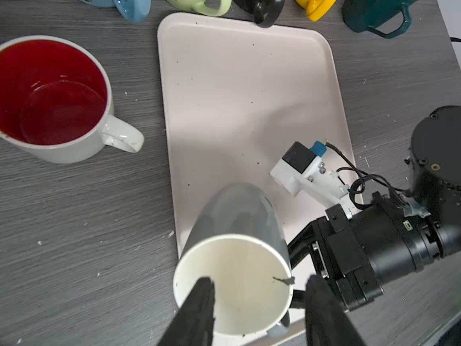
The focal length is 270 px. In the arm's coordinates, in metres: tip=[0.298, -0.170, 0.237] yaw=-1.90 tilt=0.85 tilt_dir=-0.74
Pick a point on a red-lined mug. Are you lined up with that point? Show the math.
Red-lined mug: at (41, 83)
Going straight down, the gripper lands at: (193, 261)
Error right in the picture ≈ -0.133 m
Error up in the picture ≈ 0.144 m
Picture right, in the arm's axes = (cos(yaw), sin(yaw)) = (cos(-1.90), sin(-1.90)) = (-0.323, -0.946)
Picture up, in the arm's axes = (-sin(yaw), cos(yaw)) = (0.946, -0.323)
Move = error right × picture right + error up × picture up = -0.133 × (-0.323, -0.946) + 0.144 × (0.946, -0.323) = (0.179, 0.079) m
Target = tip + move = (0.298, -0.170) + (0.179, 0.079) = (0.477, -0.091) m
Length of the move = √(0.179² + 0.079²) = 0.196 m
Lined up (within 0.02 m)? 0.196 ≥ 0.02, so no
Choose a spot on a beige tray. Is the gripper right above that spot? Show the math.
Beige tray: at (252, 95)
Going straight down, the gripper lands at: (193, 261)
Error right in the picture ≈ 0.093 m
Error up in the picture ≈ 0.183 m
Picture right, in the arm's axes = (cos(yaw), sin(yaw)) = (cos(-1.90), sin(-1.90)) = (-0.323, -0.946)
Picture up, in the arm's axes = (-sin(yaw), cos(yaw)) = (0.946, -0.323)
Move = error right × picture right + error up × picture up = 0.093 × (-0.323, -0.946) + 0.183 × (0.946, -0.323) = (0.143, -0.147) m
Target = tip + move = (0.298, -0.170) + (0.143, -0.147) = (0.441, -0.317) m
Length of the move = √(0.143² + (-0.147)²) = 0.205 m
Lined up (within 0.02 m)? 0.205 ≥ 0.02, so no
